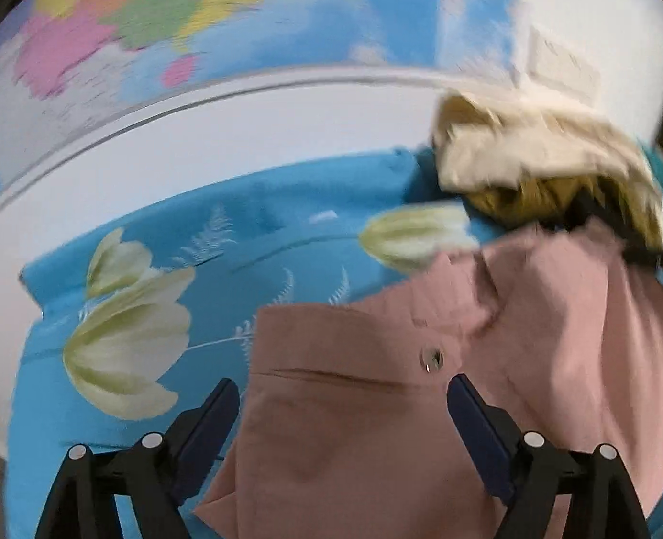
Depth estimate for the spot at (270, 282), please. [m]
I'd estimate 0.246 metres.
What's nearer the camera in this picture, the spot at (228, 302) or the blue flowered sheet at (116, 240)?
The spot at (228, 302), by the look of it.
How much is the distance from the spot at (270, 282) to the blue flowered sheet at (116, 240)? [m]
I'd say 0.200 metres.
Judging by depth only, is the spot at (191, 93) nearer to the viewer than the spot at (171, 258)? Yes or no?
Yes
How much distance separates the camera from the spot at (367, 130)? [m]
Roughly 0.314 metres.
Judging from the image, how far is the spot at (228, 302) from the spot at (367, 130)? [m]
It's about 0.239 metres.
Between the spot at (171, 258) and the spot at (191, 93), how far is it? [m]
Roughly 0.183 metres.
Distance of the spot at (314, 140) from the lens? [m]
About 0.305 metres.
